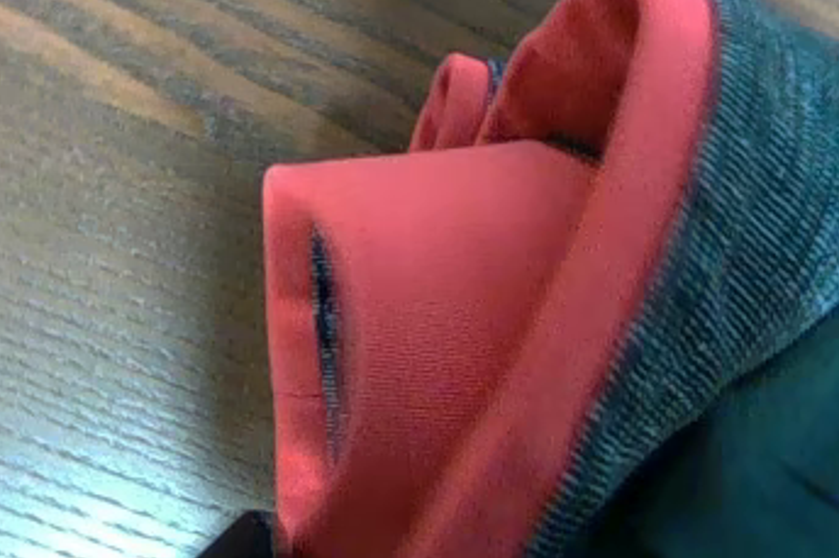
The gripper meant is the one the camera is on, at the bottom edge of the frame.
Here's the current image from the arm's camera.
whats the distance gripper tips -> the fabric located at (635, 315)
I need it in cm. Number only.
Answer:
4.3
